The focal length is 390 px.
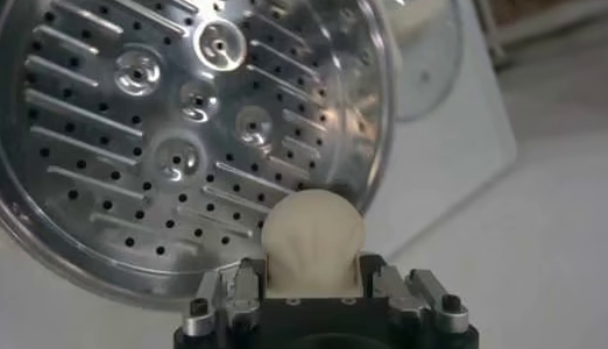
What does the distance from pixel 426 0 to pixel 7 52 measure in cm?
49.9

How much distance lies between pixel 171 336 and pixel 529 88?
1164 mm

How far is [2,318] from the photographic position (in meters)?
0.371

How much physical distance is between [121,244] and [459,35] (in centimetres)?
61.3

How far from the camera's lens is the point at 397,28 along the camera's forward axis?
0.525 m

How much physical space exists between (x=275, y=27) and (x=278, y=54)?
0.024 meters

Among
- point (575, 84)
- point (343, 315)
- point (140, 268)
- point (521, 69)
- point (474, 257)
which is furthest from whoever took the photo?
point (521, 69)

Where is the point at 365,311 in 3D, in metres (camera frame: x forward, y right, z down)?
(0.155, 0.025, 0.055)

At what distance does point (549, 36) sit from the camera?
1.354 m

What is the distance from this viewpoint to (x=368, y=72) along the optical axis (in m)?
0.335

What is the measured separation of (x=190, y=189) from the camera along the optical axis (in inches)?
12.53

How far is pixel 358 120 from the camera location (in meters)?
0.349

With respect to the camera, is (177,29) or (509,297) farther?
(509,297)

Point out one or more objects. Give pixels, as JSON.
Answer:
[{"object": "bun", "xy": [315, 241]}]

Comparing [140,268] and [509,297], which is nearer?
[140,268]

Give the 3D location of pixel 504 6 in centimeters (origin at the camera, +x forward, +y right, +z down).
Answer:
(149.2, 77.6, -65.0)

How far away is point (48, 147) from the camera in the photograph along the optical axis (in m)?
0.270

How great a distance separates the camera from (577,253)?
475 millimetres
